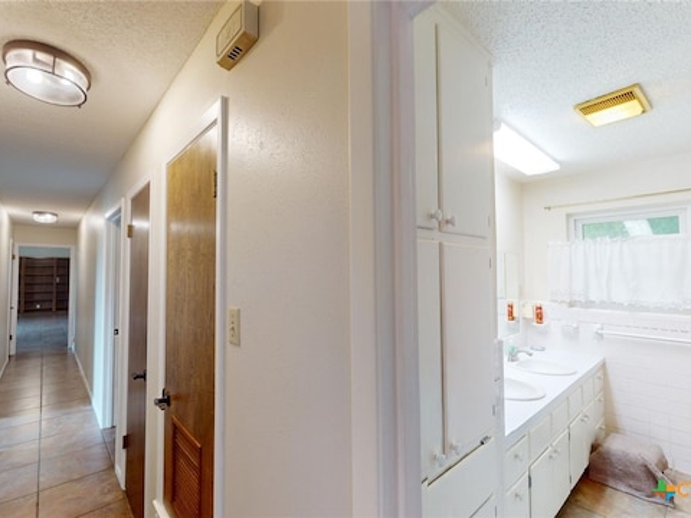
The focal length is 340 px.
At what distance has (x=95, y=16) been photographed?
1126 millimetres

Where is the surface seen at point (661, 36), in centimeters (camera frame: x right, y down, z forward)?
(113, -81, 140)

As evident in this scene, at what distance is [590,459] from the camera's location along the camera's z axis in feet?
8.59

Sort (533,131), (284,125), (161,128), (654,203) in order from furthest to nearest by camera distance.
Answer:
(654,203)
(533,131)
(161,128)
(284,125)

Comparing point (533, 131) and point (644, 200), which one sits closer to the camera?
point (533, 131)

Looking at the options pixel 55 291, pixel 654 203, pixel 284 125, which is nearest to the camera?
pixel 284 125

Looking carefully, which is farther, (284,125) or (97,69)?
(97,69)

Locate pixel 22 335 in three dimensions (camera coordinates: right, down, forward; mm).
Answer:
(-7301, 1739, 6907)

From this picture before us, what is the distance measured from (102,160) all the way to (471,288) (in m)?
2.90

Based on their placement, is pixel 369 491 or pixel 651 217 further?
pixel 651 217

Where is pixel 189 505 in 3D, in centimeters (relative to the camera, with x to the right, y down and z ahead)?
(-64, 100, 133)

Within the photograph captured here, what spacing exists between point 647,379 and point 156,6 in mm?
3798

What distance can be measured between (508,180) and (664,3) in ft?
6.60

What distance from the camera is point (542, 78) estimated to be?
165 cm

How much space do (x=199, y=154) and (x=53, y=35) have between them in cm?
71

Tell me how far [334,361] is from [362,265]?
221 millimetres

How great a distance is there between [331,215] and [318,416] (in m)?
0.44

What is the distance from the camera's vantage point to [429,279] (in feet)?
3.33

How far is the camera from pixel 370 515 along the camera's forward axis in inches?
24.8

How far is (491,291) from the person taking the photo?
53.7 inches

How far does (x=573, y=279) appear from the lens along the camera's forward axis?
3.13m

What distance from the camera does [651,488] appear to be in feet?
8.08

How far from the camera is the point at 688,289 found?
2.68 metres
